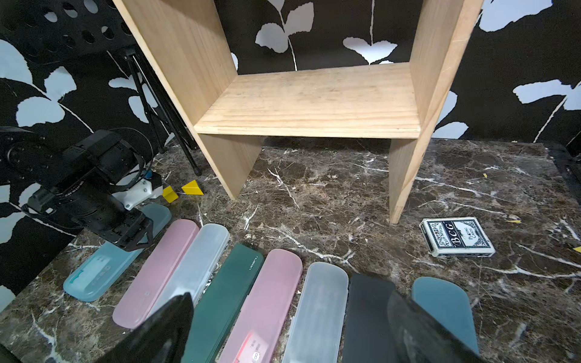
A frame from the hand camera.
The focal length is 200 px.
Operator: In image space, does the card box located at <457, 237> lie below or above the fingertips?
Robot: The card box located at <457, 237> appears above the fingertips in the picture.
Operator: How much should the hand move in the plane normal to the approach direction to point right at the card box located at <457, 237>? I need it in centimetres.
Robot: You'd move 30cm right and 15cm down.
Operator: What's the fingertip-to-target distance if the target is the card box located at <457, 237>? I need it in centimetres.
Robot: 41cm from the fingertips.
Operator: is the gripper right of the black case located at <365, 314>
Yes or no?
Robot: no
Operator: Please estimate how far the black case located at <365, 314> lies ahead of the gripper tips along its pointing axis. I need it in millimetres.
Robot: I'd say 136mm.
